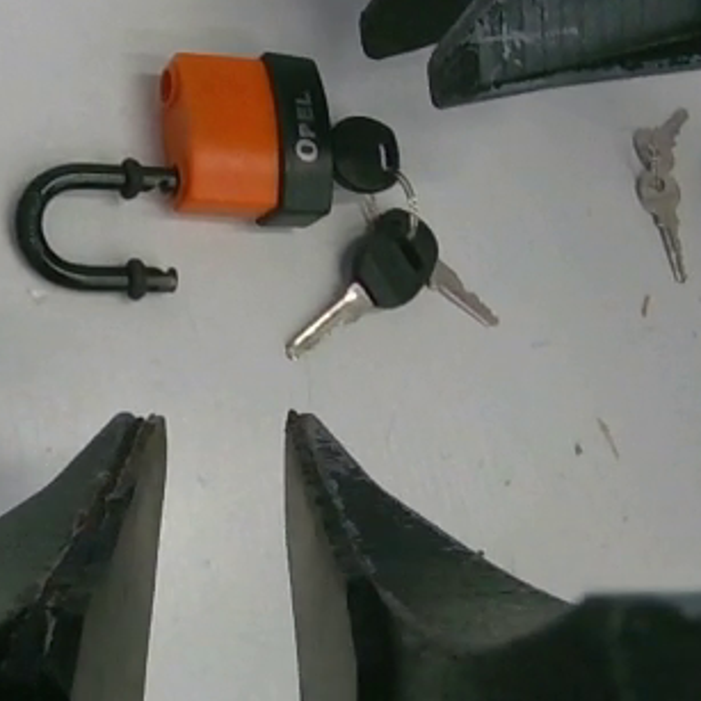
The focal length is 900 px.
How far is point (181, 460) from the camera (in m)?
0.226
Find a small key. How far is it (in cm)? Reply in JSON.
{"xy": [658, 192], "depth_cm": 34.5}
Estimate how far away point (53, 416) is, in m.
0.212
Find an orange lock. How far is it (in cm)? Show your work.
Pixel: (247, 122)
Opposite edges: (163, 139), (327, 139)
Span in pixels = 327 - 163 = 164 px
Physical span ≈ 4.4 cm
Distance = focal length × physical span / span in pixels = 900 × 4.4 / 164 = 24.1 cm
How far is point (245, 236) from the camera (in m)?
0.251
